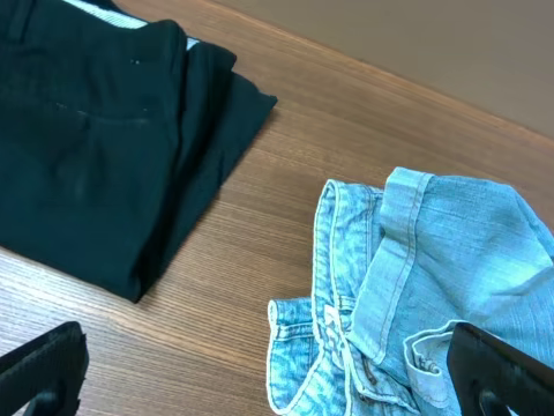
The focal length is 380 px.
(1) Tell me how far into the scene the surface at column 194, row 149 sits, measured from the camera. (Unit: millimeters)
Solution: It's roughly 338mm from the lens.
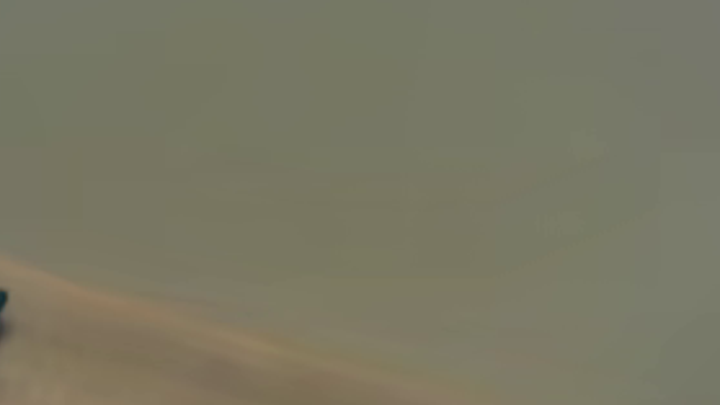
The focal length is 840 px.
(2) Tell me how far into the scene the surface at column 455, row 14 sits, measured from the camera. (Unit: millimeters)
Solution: It's roughly 587mm from the lens.
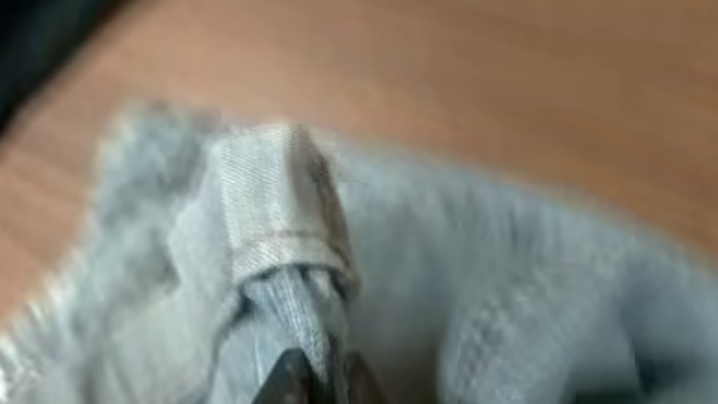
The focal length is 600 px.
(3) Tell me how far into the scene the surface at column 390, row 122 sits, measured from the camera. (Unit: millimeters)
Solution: It's roughly 257mm from the lens.
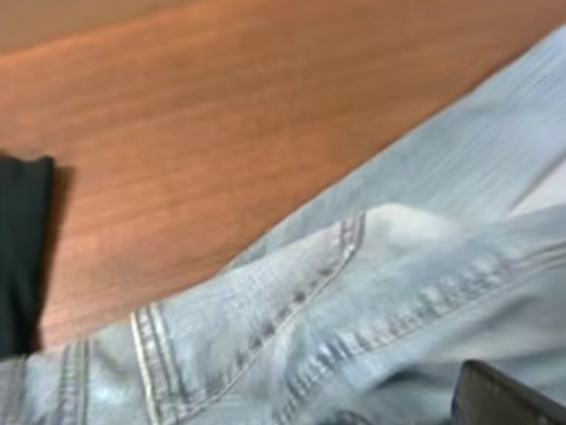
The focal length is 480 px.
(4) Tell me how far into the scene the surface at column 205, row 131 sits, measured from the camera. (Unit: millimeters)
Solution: It's roughly 332mm from the lens.
